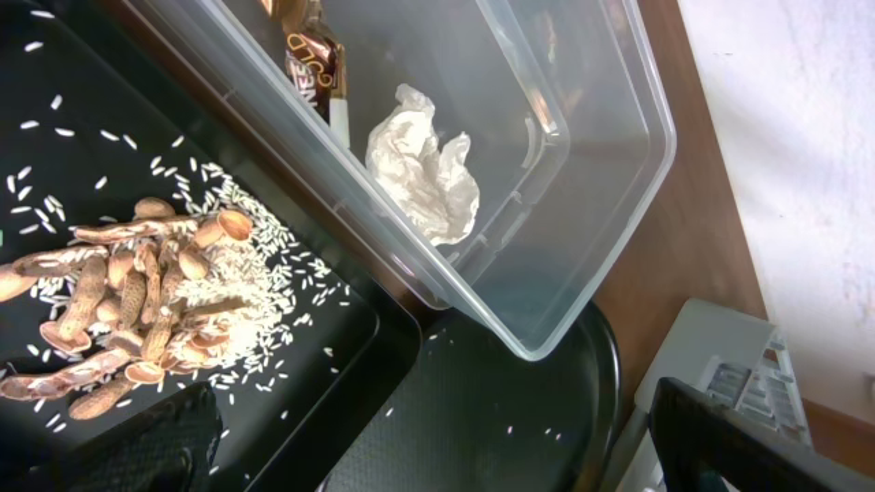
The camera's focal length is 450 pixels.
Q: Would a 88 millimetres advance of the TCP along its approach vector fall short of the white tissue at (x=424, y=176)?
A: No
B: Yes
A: B: Yes
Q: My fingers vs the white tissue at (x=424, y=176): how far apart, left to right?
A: Left: 8 millimetres.
